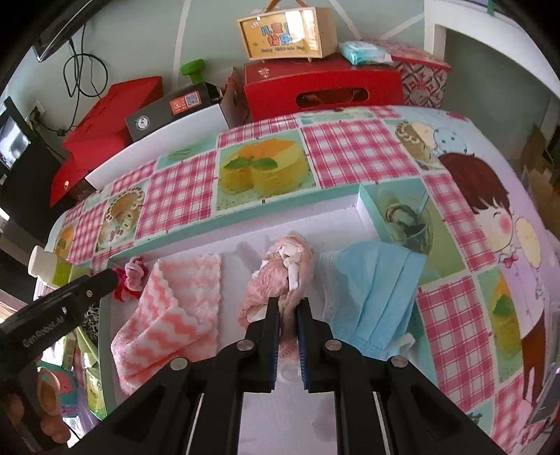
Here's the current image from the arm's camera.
From the camera, the point at 167,294 is more distant than the pink scrunchie at 280,276 by 5 cm.
The distance from the camera to the blue face mask at 374,298 is 12 cm.
The straight-line distance between the blue face mask at 374,298 and the pink scrunchie at 280,276 is 6 cm.
The camera is separated from the point at 201,291 by 18 cm.
Comparing the point at 304,405 and the point at 141,239, the more distant object is the point at 141,239.
Looking through the camera, the point at 404,304 is about 11 cm away.
